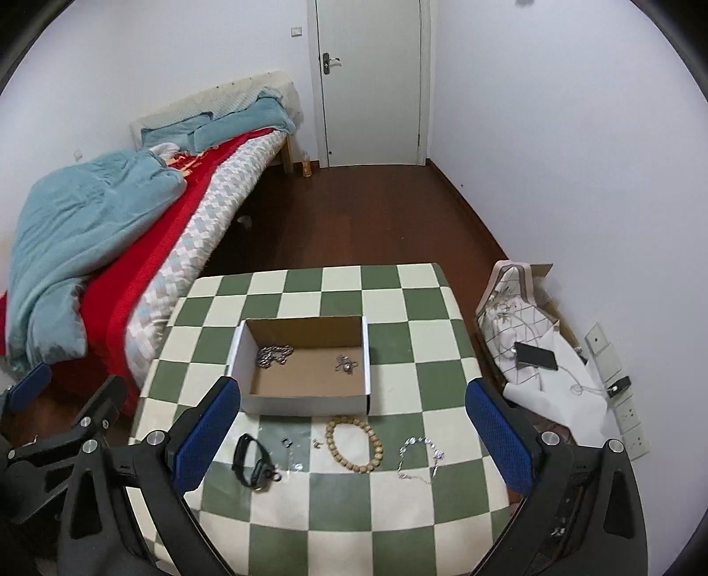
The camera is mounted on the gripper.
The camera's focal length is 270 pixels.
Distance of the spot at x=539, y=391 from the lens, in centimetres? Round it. Approx. 54 centimetres.
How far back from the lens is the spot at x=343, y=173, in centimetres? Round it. Approx. 206 centimetres.
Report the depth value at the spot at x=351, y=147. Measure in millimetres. Approx. 2043 millimetres.
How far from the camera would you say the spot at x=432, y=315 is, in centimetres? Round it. Approx. 46 centimetres.
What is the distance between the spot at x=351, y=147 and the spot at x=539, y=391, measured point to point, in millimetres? Approx. 2190 millimetres.
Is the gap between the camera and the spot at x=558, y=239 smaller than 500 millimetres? No.
